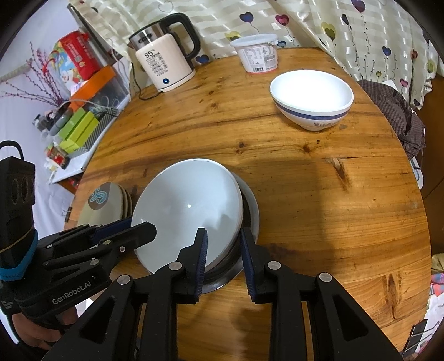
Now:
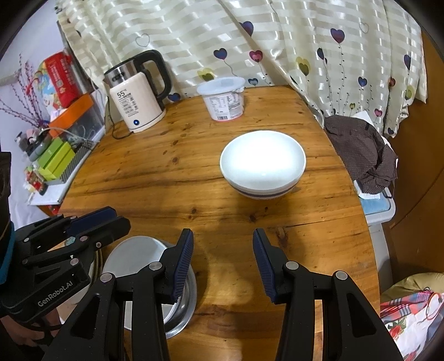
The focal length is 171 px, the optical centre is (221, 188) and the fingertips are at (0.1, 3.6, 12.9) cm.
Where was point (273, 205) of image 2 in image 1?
[324, 139]
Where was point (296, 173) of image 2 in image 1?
[345, 103]
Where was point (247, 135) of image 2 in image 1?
[291, 73]
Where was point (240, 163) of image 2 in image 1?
[289, 93]
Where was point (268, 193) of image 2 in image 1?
[325, 115]
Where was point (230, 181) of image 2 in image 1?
[285, 103]
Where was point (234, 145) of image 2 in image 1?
[280, 79]
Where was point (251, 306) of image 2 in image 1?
[316, 243]
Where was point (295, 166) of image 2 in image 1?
[342, 100]
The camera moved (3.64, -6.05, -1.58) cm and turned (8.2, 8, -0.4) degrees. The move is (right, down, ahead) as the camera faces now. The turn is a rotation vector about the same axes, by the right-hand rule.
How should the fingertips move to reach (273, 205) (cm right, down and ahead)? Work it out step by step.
Same point in image 1: (324, 139)
Lens distortion: too large to triangulate
Depth by eye ≈ 23.2 cm
Right of the camera ≈ 7.3 cm
Down from the camera ≈ 2.4 cm
From the fingertips = (right, down, depth) - fingertips = (7.3, 2.4, 23.2) - (0.1, 3.6, 12.9) = (7.2, -1.2, 10.3) cm
Between the fingers? no
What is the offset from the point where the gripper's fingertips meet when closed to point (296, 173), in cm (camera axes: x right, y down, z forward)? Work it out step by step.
Same point in image 1: (345, 103)
Lens distortion: too large to triangulate
Depth by eye ≈ 19.4 cm
Right of the camera ≈ 9.2 cm
Down from the camera ≈ -1.8 cm
From the fingertips = (right, down, depth) - fingertips = (9.2, -1.8, 19.4) - (0.1, 3.6, 12.9) = (9.1, -5.4, 6.5) cm
Between the fingers? no
